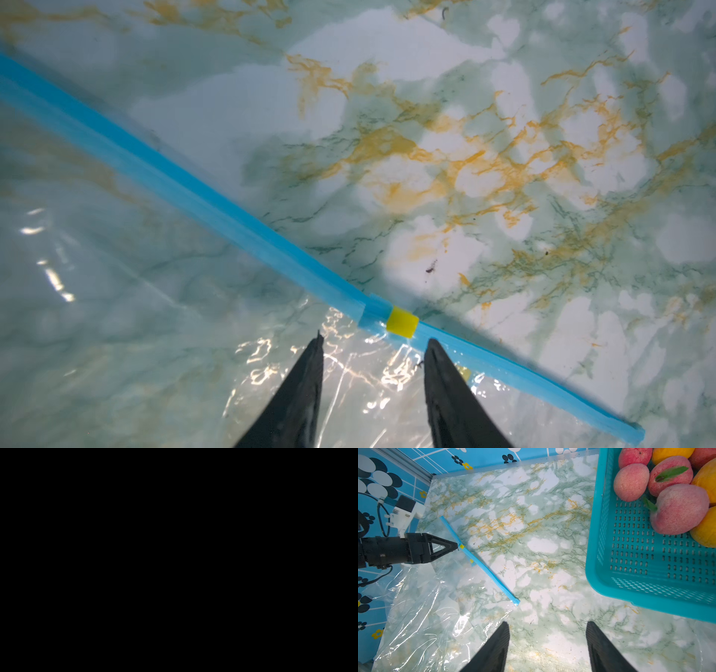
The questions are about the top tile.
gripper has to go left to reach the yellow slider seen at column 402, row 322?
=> No
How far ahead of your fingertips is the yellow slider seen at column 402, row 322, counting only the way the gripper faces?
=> Still 2.4 cm.
